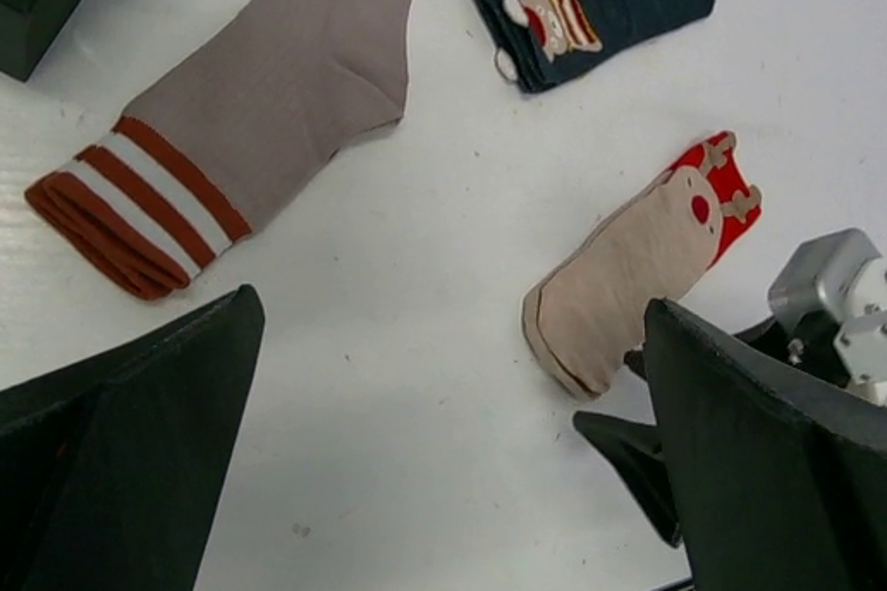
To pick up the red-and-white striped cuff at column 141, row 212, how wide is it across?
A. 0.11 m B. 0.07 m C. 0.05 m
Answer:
B
